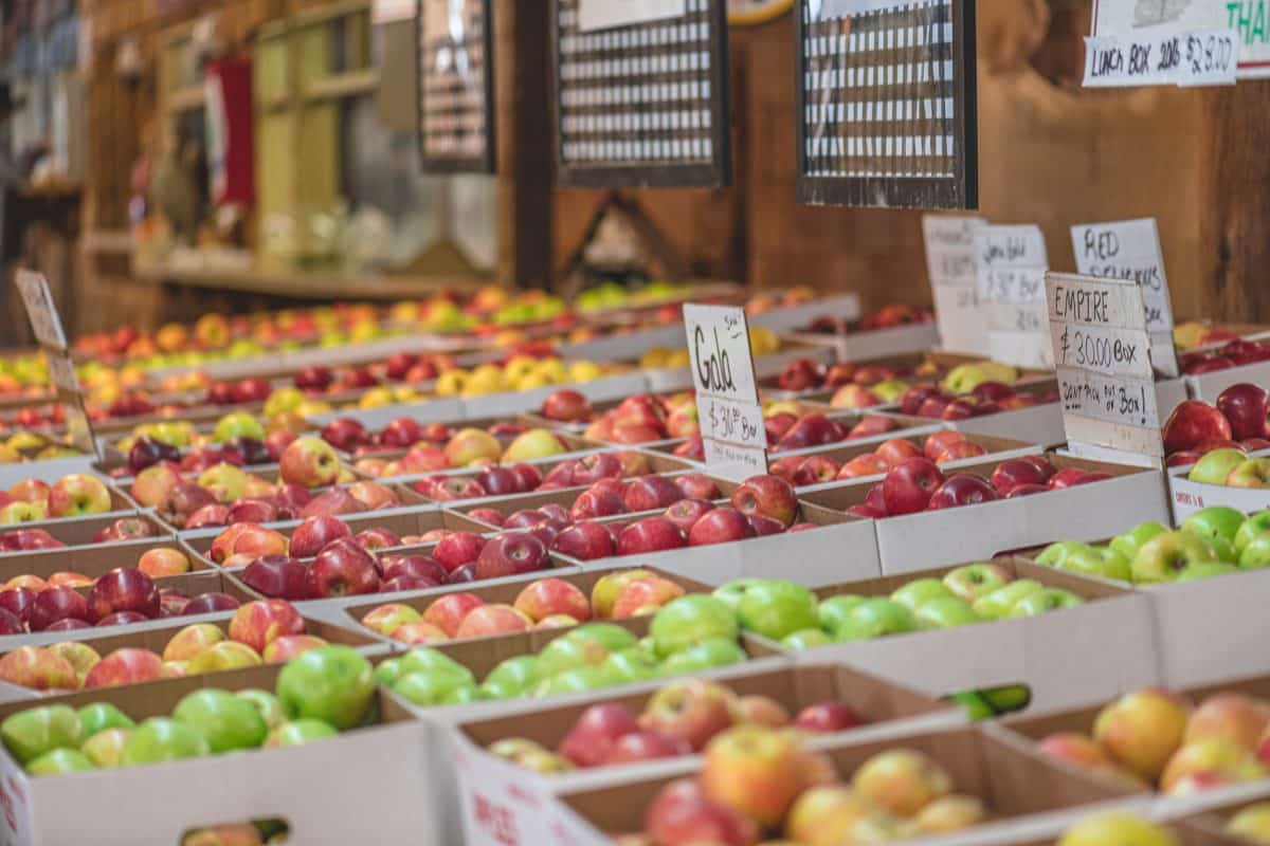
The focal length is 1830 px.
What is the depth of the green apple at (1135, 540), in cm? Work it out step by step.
Endpoints: (1116, 552), (1158, 522)
Physical span ≈ 7.5 cm
Span in the image = sqrt((1158 - 1116)^2 + (552 - 522)^2) = 52 px
Depth = focal length * physical span / span in the image = 1830 * 7.5 / 52 = 263.9 cm
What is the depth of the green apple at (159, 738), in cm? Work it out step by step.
Endpoints: (120, 758), (209, 748)
Physical span ≈ 10.3 cm
Span in the image = sqrt((209 - 120)^2 + (758 - 748)^2) = 90 px
Depth = focal length * physical span / span in the image = 1830 * 10.3 / 90 = 209.4 cm
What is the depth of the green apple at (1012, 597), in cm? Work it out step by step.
Endpoints: (979, 616), (1042, 585)
Physical span ≈ 9.3 cm
Span in the image = sqrt((1042 - 979)^2 + (616 - 585)^2) = 70 px
Depth = focal length * physical span / span in the image = 1830 * 9.3 / 70 = 243.1 cm
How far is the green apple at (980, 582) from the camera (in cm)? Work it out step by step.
Endpoints: (951, 591), (1000, 567)
Physical span ≈ 7.7 cm
Span in the image = sqrt((1000 - 951)^2 + (591 - 567)^2) = 55 px
Depth = focal length * physical span / span in the image = 1830 * 7.7 / 55 = 256.2 cm
